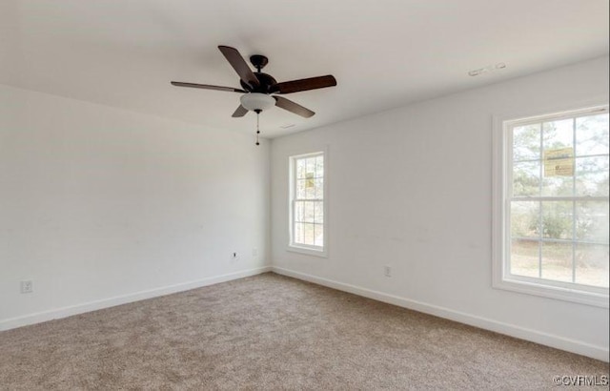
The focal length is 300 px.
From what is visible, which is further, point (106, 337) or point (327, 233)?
point (327, 233)

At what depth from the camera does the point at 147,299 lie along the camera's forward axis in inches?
143

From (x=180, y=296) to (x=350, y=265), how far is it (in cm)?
224

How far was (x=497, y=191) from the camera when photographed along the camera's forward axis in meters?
2.70

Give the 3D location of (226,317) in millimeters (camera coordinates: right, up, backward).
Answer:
(-829, -1282, -3119)

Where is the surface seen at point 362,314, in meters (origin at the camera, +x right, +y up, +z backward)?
(0.62, -1.27, -3.18)

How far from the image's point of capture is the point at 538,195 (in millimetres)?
2408

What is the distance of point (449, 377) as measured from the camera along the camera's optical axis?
207 cm

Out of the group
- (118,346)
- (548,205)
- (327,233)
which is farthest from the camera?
(327,233)

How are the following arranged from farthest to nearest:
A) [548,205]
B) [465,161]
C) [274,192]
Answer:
1. [274,192]
2. [465,161]
3. [548,205]

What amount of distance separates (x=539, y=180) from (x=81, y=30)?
11.5 ft

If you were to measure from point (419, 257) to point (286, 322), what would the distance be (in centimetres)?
161

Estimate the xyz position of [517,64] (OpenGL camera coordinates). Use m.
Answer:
(1.66, 1.03, -2.31)

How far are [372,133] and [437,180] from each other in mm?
1033

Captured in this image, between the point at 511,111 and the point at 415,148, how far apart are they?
98 cm

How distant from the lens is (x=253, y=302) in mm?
3537

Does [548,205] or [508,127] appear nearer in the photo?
[548,205]

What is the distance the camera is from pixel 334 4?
5.59 feet

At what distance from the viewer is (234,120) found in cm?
403

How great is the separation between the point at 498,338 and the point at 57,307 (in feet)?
14.1

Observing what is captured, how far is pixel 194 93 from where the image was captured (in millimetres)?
3033

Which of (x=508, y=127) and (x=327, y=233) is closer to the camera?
(x=508, y=127)

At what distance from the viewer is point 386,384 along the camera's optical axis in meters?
1.99
